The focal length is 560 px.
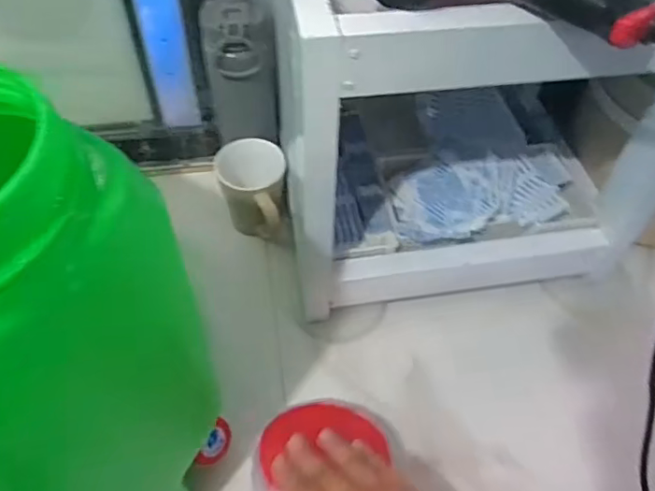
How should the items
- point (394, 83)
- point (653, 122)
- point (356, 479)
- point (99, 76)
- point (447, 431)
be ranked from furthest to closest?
point (99, 76), point (447, 431), point (653, 122), point (356, 479), point (394, 83)

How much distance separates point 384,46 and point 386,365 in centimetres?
36.3

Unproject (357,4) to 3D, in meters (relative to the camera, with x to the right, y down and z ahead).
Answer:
(0.024, -0.194, 0.432)

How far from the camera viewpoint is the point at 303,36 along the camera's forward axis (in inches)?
13.59

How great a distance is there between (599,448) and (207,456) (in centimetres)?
35.7

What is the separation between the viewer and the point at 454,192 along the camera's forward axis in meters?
0.615

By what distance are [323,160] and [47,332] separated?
0.251 m

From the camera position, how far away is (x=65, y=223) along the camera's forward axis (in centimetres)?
21.0

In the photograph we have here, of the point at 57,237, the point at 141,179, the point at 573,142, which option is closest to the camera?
the point at 57,237

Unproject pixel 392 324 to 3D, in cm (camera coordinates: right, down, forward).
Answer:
(7.3, 8.7, 64.0)

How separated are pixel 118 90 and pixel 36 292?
1.713ft

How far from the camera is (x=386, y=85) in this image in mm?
381

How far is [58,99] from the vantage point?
0.645 m

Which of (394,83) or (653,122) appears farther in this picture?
(653,122)

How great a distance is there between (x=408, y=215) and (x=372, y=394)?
192 mm

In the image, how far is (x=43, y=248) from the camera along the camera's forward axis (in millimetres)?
204

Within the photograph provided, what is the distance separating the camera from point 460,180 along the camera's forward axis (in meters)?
0.620

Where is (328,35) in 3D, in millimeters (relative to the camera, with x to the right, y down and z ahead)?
(0, -134, 345)

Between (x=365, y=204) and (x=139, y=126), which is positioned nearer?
(x=365, y=204)

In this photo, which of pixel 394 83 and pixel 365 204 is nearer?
pixel 394 83

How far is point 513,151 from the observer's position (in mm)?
642

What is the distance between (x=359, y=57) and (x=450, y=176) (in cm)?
29.5

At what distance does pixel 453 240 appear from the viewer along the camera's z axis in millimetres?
586
